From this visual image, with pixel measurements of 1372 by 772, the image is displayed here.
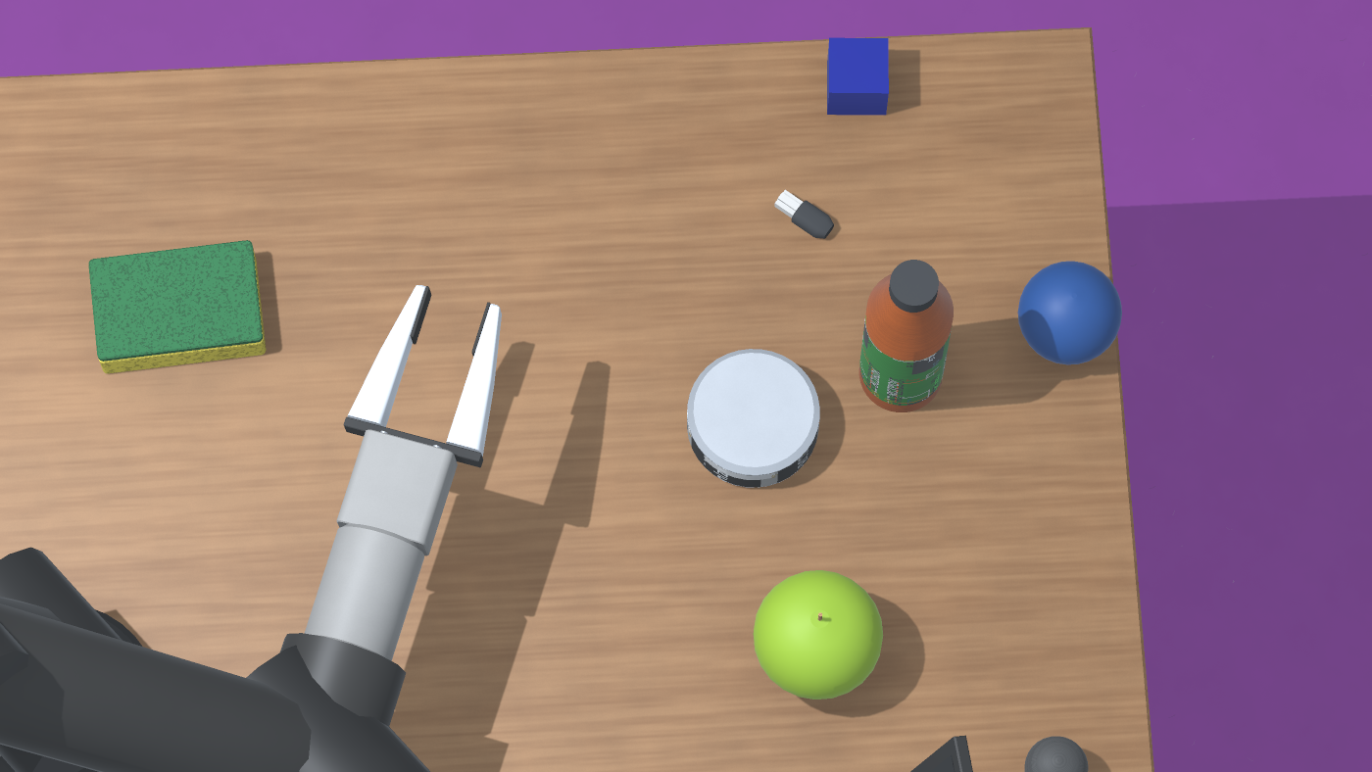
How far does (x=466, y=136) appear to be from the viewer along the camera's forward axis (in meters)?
3.06

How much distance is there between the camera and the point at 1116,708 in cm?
293.5

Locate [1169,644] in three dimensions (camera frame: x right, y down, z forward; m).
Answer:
(0.381, 0.203, 3.651)

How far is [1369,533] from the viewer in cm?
368.0

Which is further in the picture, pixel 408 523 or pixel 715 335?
pixel 715 335

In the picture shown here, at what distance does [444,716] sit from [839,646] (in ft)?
0.85

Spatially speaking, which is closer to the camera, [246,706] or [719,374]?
[246,706]

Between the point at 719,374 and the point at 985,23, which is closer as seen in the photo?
the point at 719,374

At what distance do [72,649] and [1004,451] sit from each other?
66.4 centimetres

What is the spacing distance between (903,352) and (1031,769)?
27.3cm

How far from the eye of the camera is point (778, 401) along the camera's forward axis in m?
2.96

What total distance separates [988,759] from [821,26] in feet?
3.42

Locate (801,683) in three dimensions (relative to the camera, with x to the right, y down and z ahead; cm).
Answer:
(7.2, 18.5, 288.4)

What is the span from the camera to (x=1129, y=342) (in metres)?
3.73

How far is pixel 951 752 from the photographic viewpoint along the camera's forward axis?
2.73m

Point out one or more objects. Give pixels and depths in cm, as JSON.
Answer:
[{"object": "sponge", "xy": [176, 307], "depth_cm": 298.4}, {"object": "plug", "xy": [805, 215], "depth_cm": 302.5}]

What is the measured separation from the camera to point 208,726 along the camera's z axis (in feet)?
8.84

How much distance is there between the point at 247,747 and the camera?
2.71 m
